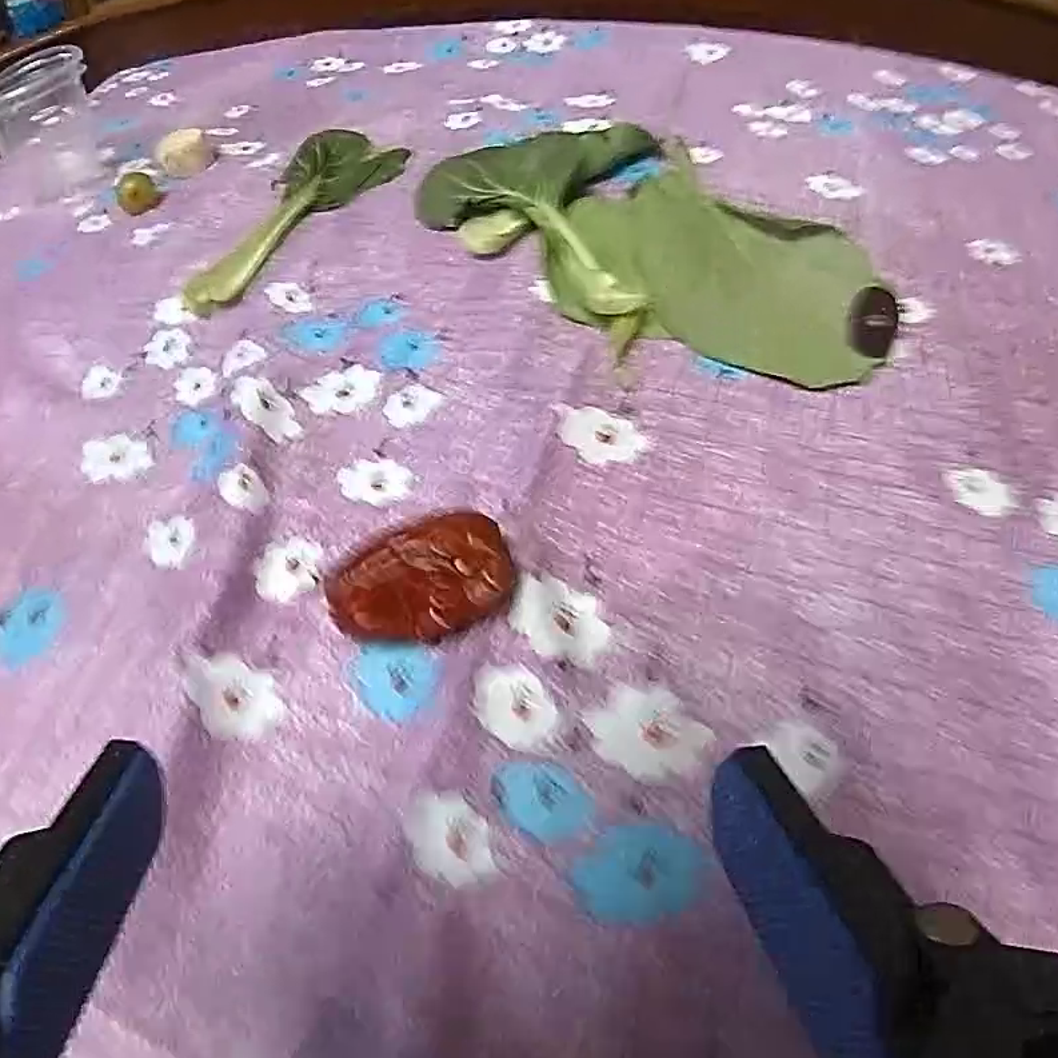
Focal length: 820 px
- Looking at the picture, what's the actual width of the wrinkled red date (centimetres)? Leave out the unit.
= 2.9
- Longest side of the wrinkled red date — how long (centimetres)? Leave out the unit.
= 4.4
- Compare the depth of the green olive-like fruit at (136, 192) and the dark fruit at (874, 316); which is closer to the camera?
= dark fruit
